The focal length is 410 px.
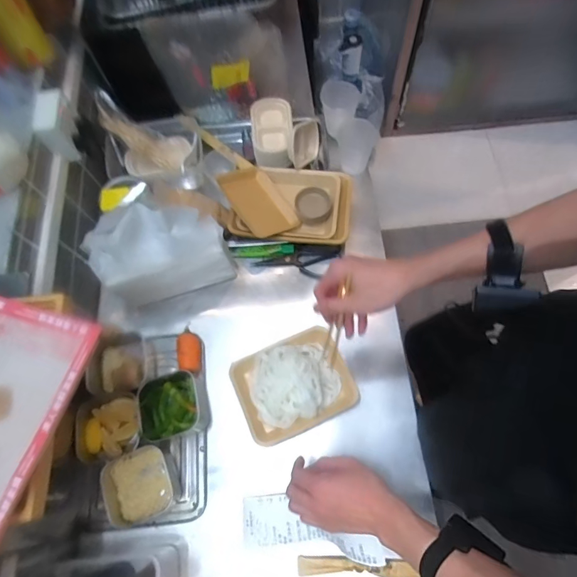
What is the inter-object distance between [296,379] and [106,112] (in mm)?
691

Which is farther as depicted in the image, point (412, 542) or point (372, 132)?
point (372, 132)

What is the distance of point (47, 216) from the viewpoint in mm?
759

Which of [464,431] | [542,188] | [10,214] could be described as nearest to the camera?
[464,431]

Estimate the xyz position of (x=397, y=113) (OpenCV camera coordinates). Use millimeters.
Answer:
(507, -808, 1887)

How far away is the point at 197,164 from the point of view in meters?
0.98

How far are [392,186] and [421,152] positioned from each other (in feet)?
0.90

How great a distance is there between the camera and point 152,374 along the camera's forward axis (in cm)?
78.5

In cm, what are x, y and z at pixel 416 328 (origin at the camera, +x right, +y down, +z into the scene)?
(32.0, 10.1, 100.3)

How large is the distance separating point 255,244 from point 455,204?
4.286 ft

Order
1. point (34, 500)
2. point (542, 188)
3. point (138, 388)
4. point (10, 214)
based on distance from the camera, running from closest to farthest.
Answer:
point (34, 500), point (10, 214), point (138, 388), point (542, 188)

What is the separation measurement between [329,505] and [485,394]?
26.2 centimetres

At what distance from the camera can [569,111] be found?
187.3 centimetres

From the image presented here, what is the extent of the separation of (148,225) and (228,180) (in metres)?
0.25

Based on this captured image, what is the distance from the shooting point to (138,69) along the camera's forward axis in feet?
3.01

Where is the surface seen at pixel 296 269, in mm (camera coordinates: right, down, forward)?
(18, -38, 850)

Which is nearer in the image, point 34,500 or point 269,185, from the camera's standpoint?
point 34,500

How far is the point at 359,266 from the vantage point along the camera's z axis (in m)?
0.51

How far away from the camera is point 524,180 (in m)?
1.80

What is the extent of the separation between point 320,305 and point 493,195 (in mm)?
1592

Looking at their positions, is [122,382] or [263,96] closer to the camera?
[122,382]

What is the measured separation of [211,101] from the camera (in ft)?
3.20

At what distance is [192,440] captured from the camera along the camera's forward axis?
752 mm
